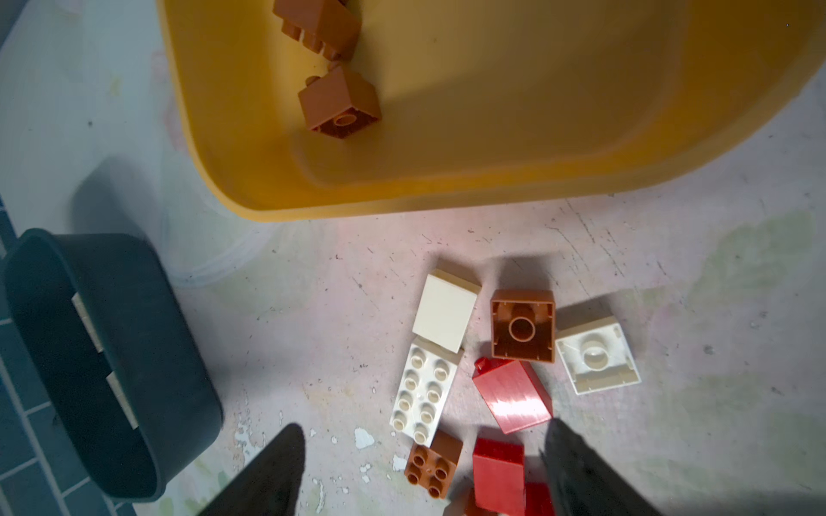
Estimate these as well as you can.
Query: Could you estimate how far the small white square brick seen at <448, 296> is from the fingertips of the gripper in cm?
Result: 9.1 centimetres
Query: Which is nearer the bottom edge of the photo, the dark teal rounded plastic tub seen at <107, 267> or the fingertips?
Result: The fingertips
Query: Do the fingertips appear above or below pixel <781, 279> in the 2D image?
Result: Below
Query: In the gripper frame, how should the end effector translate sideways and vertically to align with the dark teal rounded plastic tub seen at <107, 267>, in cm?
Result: 26.0 centimetres to the left, 2.2 centimetres down
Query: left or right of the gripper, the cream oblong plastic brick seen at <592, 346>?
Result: Right
